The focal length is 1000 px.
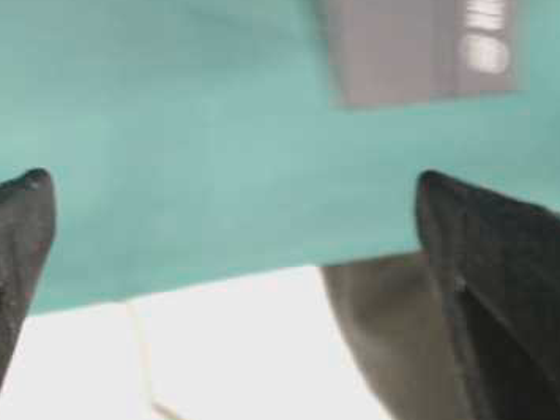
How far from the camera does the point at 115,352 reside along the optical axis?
0.45 metres

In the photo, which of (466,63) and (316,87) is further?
(316,87)

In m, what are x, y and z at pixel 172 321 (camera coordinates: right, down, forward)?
(-0.047, 0.049, 0.444)

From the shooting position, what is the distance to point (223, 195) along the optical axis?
408mm

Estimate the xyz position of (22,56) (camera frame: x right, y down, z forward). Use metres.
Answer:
(-0.093, -0.056, 0.358)

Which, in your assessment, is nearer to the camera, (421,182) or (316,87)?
(421,182)

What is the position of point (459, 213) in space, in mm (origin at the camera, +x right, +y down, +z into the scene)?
(26, 1, 147)

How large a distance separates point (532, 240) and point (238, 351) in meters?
0.34

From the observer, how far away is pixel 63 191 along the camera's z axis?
1.299ft

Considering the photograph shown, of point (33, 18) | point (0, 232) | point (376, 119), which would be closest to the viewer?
point (0, 232)

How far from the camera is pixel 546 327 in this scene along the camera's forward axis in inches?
4.75

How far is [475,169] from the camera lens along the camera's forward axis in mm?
418

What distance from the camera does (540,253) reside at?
4.91 inches

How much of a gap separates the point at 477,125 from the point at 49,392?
0.23 meters

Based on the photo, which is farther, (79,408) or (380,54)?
(79,408)

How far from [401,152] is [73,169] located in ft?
0.43

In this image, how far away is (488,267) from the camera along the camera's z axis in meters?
0.14

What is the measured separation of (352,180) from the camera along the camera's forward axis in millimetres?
412

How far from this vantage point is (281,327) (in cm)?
45.4

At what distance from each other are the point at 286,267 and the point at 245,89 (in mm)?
90

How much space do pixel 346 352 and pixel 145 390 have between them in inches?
3.70

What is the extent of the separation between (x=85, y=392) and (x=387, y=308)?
0.14 m

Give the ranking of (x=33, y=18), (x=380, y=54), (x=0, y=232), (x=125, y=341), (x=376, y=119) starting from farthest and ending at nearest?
1. (x=125, y=341)
2. (x=376, y=119)
3. (x=33, y=18)
4. (x=380, y=54)
5. (x=0, y=232)
